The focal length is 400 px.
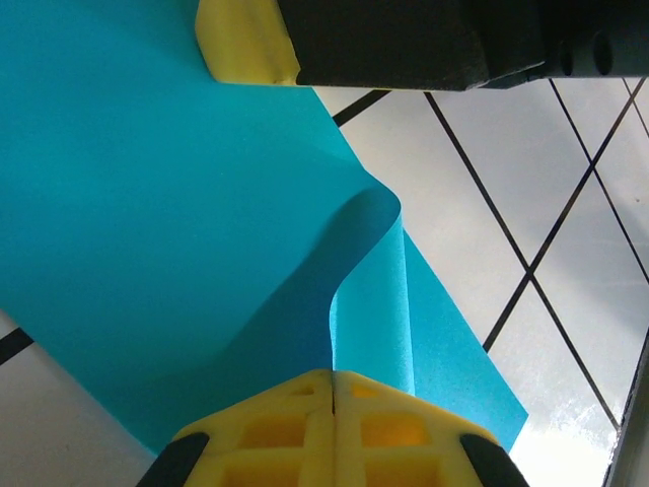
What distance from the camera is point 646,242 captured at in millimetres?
256

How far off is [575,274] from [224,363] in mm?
182

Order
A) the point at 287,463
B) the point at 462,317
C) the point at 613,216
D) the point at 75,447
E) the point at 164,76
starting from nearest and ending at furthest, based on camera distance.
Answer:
the point at 287,463
the point at 75,447
the point at 164,76
the point at 462,317
the point at 613,216

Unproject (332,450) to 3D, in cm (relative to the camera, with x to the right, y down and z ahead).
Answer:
(0.1, 3.1, 6.0)

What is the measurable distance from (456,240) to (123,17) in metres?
0.127

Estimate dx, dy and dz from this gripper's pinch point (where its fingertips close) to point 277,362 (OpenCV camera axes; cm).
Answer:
(-1.3, -0.3, 1.2)

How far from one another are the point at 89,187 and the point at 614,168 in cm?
28.3

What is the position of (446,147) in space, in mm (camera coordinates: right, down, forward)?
(49, -39, 159)

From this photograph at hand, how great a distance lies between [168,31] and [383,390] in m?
0.102

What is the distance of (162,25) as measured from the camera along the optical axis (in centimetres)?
10.3

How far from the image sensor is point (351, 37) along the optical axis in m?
0.077

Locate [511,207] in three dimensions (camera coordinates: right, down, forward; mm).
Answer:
(84, -17, 178)

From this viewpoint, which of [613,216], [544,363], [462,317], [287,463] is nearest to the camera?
[287,463]

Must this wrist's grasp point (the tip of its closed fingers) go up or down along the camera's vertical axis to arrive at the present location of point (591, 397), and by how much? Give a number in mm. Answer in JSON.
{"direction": "down", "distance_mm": 38}

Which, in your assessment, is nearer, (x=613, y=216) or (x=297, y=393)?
(x=297, y=393)

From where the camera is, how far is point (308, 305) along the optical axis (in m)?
0.114

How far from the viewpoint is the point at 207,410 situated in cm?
9.5

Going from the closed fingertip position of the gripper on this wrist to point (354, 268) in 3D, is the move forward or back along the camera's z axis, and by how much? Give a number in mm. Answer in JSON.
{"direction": "forward", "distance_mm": 28}

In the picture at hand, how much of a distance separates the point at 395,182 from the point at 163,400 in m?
0.098

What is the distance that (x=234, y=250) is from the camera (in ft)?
0.344

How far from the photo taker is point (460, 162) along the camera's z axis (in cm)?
16.2

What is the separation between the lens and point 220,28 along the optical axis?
0.312 feet

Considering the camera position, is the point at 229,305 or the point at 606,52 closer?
the point at 606,52

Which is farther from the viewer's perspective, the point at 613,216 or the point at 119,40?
the point at 613,216

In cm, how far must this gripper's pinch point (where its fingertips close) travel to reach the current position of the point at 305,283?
3.2

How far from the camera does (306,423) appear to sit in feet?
0.226

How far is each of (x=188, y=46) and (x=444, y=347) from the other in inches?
4.85
